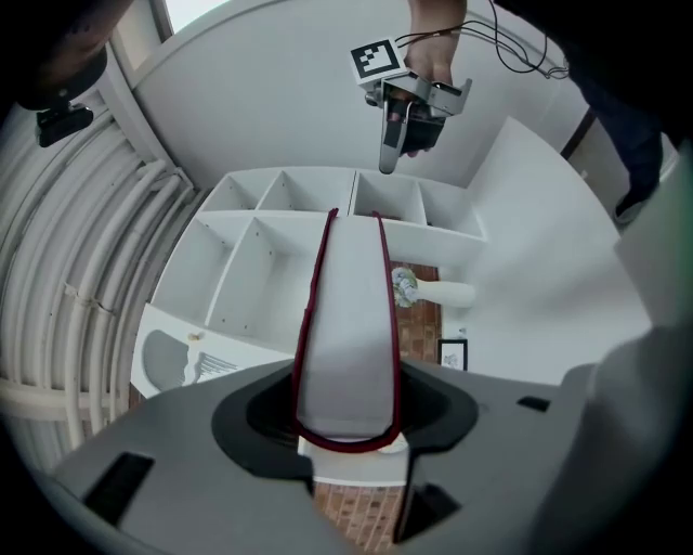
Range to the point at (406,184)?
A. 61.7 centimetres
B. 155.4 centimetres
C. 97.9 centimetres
A.
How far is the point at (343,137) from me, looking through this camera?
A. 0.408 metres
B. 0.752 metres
B.
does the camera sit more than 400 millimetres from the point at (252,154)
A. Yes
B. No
A.
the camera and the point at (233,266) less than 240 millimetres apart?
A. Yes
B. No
B.
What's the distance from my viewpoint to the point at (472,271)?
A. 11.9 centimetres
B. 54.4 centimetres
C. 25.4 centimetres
B.
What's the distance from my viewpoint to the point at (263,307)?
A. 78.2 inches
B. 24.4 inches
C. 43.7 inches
B.
